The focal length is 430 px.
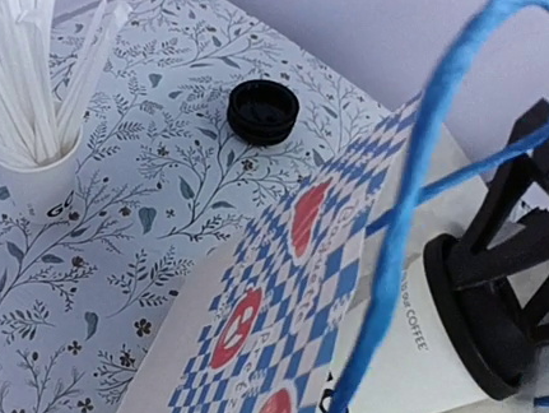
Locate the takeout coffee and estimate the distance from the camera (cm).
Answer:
(419, 366), 17.5 cm

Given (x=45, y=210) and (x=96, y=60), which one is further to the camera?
(x=45, y=210)

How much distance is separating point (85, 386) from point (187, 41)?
1.704ft

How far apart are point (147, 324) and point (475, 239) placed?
315mm

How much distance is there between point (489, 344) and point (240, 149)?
430mm

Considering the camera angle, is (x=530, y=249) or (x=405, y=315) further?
(x=405, y=315)

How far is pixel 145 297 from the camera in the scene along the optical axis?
40.3 centimetres

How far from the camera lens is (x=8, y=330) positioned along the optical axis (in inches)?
13.18

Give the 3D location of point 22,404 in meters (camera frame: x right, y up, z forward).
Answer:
(-0.219, -0.169, 0.305)

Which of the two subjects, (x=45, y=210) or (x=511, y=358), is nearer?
(x=511, y=358)

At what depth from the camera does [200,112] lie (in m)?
0.563

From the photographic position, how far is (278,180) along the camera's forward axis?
543 millimetres

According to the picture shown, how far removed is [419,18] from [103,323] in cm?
64.3

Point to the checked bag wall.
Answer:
(271, 360)

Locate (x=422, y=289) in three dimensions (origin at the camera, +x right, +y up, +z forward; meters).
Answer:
(0.063, -0.035, 0.176)

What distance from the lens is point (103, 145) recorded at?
483 millimetres

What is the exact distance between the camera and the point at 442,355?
16.7 centimetres

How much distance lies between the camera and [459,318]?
16.3 centimetres

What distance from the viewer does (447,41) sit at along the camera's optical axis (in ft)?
2.127
